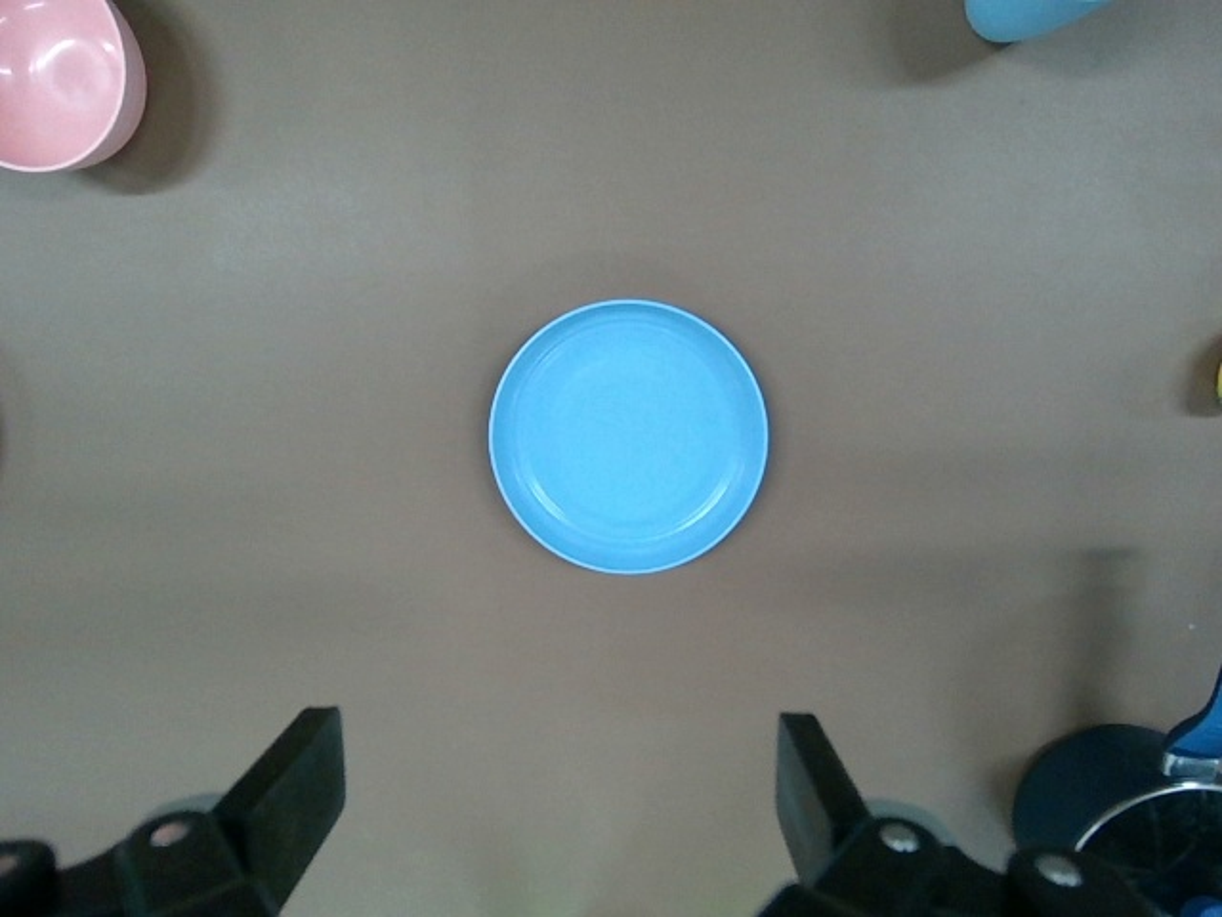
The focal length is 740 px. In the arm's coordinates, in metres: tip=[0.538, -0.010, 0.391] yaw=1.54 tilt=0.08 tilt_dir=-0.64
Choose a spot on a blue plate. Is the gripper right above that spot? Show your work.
Blue plate: pixel (631, 419)
Where the gripper would land: (620, 447)
Error right in the image ≈ 0.008 m
Error up in the image ≈ 0.021 m
Image right, in the arm's axes = (cos(yaw), sin(yaw)) = (cos(1.54), sin(1.54)) = (0.031, 1.000)
Image up, in the arm's axes = (-sin(yaw), cos(yaw)) = (-1.000, 0.031)
Move = error right * image right + error up * image up = 0.008 * (0.031, 1.000) + 0.021 * (-1.000, 0.031) = (-0.021, 0.009) m
Goal = tip + move = (0.538, -0.010) + (-0.021, 0.009) = (0.517, -0.001) m
Distance to move = sqrt((-0.021)^2 + 0.009^2) = 0.023 m
Lined up (within 0.02 m)? 0.023 >= 0.02, so no
